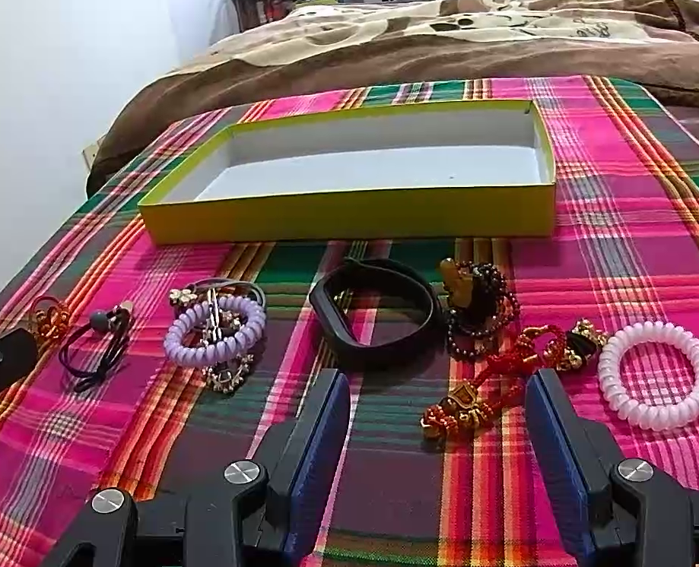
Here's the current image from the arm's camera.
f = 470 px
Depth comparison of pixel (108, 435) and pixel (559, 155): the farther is pixel (559, 155).
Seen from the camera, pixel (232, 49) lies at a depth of 109.5 centimeters.
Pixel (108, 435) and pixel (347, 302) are 13.9 centimeters apart.
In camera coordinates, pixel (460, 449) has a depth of 15.9 centimeters.
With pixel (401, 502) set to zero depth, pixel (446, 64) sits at 66.8 centimeters.
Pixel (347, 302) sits 23.7 centimeters from the camera.
